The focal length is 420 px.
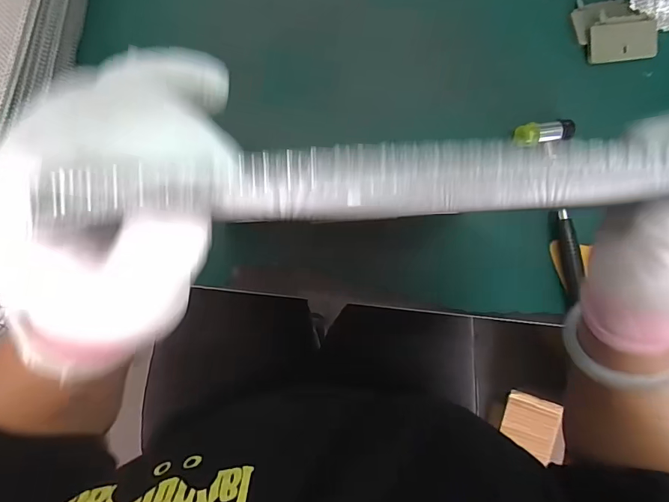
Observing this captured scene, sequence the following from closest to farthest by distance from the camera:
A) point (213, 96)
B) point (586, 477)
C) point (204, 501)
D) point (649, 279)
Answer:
point (213, 96) < point (649, 279) < point (204, 501) < point (586, 477)

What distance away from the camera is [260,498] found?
0.228m

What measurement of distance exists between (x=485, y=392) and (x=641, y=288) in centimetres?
105.1

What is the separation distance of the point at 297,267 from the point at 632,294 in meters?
0.311

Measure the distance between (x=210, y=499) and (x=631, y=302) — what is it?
0.793 ft

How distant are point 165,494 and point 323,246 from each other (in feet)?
0.913

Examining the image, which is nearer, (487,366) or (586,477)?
(586,477)

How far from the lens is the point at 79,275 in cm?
14.2

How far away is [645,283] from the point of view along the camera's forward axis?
192mm

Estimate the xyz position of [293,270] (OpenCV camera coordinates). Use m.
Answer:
(-0.044, 0.020, 0.451)

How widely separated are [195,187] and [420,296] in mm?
356

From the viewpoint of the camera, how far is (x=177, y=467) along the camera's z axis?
0.249 metres

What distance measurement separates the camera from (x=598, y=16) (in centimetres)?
48.1

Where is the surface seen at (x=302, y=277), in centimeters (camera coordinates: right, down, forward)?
(-3.5, 2.8, 45.0)

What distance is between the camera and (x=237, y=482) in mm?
235

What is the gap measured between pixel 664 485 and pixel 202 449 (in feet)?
0.988

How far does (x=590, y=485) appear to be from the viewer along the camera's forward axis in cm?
28.7

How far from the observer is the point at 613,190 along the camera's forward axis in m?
0.186

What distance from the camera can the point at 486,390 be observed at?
3.720 feet

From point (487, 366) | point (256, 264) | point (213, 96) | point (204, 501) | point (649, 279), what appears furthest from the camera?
point (487, 366)

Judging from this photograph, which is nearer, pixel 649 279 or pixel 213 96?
pixel 213 96

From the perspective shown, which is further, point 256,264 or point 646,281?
point 256,264

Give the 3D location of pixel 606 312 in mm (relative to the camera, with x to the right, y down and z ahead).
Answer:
(155, 35, 236)
